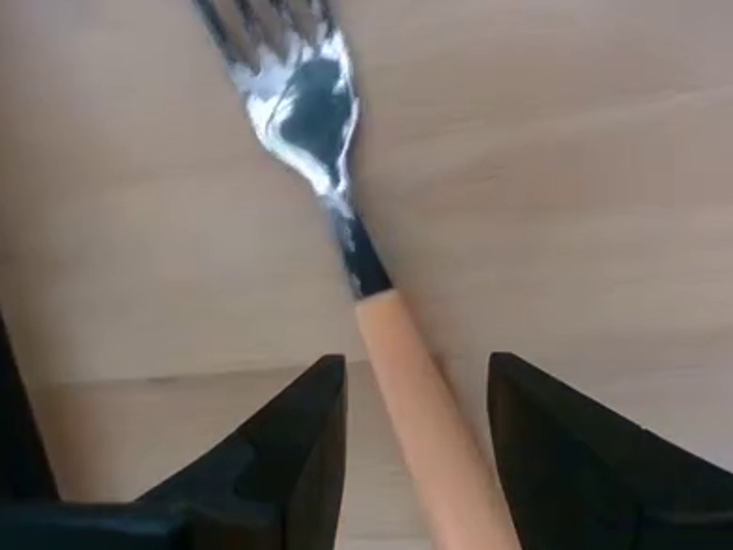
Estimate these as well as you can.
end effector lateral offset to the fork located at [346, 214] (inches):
left 0.4
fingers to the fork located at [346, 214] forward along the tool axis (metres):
0.027
